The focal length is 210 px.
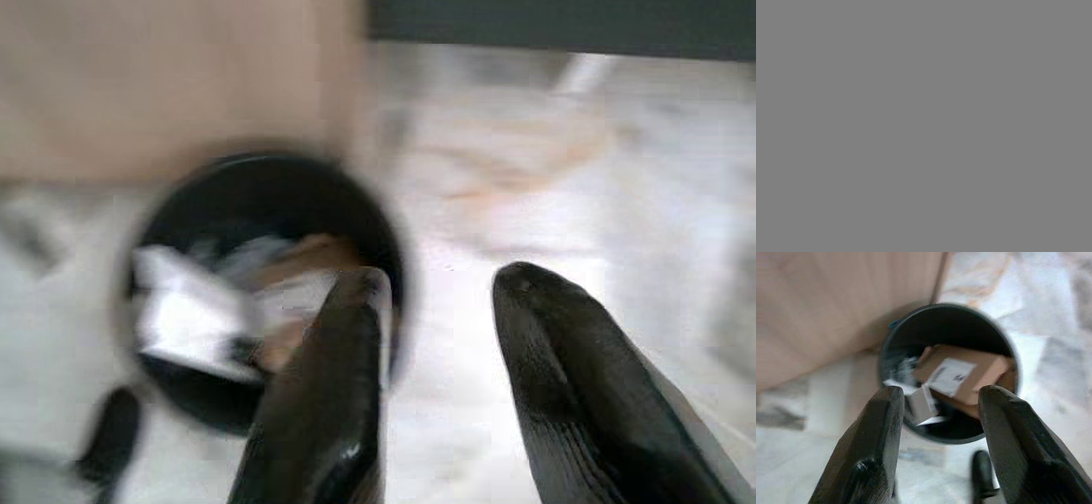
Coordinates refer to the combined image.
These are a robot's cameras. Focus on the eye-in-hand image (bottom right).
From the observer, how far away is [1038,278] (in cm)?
86.0

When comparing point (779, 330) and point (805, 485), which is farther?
point (805, 485)

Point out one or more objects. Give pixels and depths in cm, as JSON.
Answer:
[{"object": "white label", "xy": [964, 375], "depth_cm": 48.1}]

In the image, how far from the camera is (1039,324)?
32.25 inches

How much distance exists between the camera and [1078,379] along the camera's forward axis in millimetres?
798

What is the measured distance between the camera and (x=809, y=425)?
624 millimetres

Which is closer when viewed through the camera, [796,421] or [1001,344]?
[1001,344]

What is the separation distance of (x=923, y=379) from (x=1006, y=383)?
7.98 inches

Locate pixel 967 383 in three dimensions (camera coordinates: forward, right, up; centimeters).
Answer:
(46.1, 9.1, -1.3)

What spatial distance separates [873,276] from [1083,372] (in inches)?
33.13

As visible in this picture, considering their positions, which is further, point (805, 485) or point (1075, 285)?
point (1075, 285)

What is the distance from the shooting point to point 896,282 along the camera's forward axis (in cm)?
38.8

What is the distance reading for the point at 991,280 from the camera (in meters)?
0.825

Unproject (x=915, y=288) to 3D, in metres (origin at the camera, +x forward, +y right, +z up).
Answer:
(0.440, -0.022, 0.185)

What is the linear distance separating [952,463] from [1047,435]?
2.071 ft

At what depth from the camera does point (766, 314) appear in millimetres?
308

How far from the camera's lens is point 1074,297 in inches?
34.24

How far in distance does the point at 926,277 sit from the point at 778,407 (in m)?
0.559
